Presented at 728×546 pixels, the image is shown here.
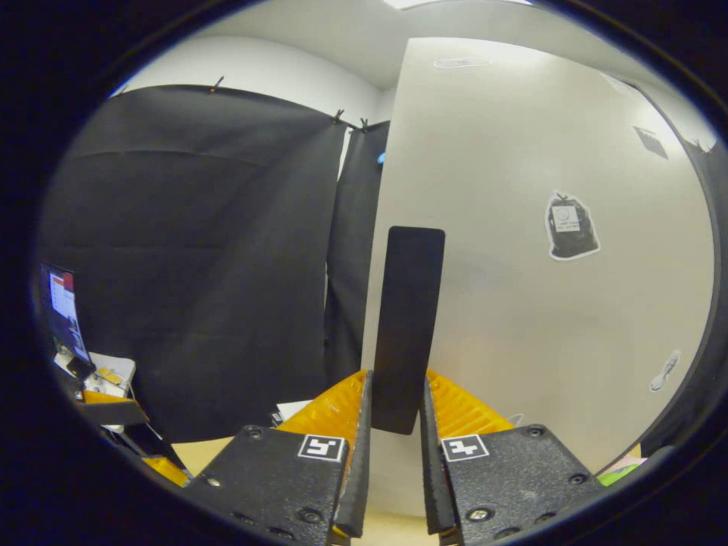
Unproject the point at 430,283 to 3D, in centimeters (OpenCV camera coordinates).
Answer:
(3.5, 0.6, 12.5)

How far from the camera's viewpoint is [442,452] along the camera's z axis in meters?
0.058

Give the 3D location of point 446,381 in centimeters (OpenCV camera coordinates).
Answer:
(4.7, 7.3, 12.5)

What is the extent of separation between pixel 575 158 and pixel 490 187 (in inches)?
3.37

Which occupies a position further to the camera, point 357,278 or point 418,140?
point 357,278

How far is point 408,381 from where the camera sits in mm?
127

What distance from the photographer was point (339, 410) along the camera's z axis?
3.90 inches

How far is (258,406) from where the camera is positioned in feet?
2.686

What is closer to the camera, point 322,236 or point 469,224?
point 469,224

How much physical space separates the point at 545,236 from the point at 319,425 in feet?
0.591

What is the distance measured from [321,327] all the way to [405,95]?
1.040 metres

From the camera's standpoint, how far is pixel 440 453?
2.31 inches

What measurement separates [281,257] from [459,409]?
974 mm

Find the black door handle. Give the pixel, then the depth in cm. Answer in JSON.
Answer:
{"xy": [406, 326], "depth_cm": 12.9}

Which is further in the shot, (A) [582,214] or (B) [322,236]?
(B) [322,236]

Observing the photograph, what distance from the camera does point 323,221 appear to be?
1.086m

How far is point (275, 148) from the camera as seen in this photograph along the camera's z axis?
90.4 centimetres

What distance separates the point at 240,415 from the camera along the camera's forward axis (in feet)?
2.544
